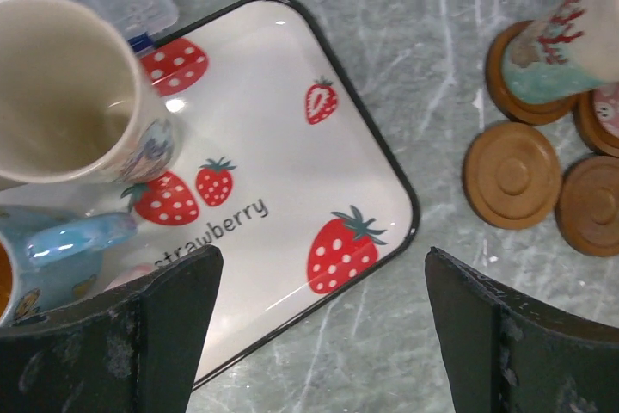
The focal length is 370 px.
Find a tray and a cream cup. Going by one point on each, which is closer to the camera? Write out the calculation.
Tray: pixel (266, 128), depth: about 33.8 cm
Cream cup: pixel (51, 95), depth: about 22.4 cm
Depths: 22.4 < 33.8
Answer: cream cup
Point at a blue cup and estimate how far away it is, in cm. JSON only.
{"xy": [25, 267], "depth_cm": 20.3}
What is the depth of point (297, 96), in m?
0.343
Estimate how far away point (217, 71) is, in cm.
33.0
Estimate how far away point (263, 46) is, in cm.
33.8
